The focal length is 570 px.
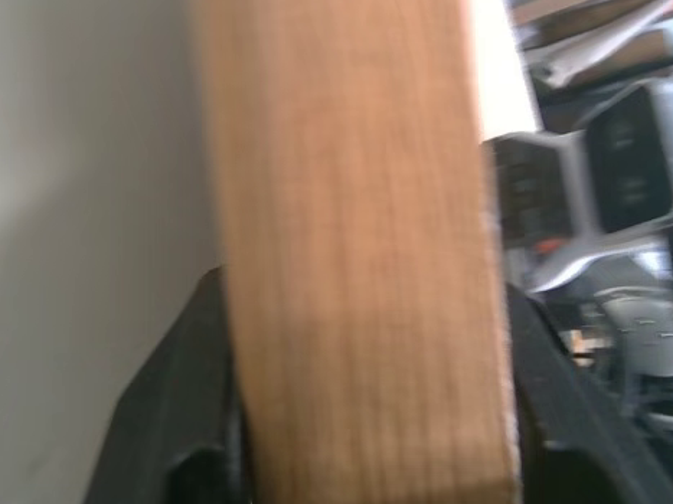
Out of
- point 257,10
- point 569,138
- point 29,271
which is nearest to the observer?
point 257,10

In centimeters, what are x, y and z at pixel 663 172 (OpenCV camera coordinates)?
(9.0, -2.2, 16.2)

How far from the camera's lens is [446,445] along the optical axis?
5.9cm

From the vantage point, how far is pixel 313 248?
56mm

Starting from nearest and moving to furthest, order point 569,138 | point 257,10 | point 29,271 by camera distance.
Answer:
1. point 257,10
2. point 29,271
3. point 569,138

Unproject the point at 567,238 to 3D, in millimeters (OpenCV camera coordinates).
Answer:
(85, -5, 216)

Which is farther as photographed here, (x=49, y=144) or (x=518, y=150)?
(x=518, y=150)

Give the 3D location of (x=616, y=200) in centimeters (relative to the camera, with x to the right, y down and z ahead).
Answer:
(8.9, -1.7, 18.7)

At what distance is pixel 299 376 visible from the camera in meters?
0.057

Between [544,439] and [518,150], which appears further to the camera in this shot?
[518,150]

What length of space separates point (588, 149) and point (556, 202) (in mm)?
25

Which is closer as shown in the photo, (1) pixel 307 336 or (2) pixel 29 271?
(1) pixel 307 336

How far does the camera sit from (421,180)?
0.190 feet

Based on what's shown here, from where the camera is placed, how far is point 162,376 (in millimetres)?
65

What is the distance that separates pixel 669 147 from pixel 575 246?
0.060 m

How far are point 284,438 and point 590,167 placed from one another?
17.3cm

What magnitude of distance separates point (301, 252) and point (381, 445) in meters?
0.021

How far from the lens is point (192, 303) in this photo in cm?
8.0

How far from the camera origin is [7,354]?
0.273ft

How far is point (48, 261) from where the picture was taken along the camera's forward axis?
0.091m

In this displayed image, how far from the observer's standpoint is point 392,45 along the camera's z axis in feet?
0.187

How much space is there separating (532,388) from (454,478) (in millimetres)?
13

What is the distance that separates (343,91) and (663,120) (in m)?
0.139
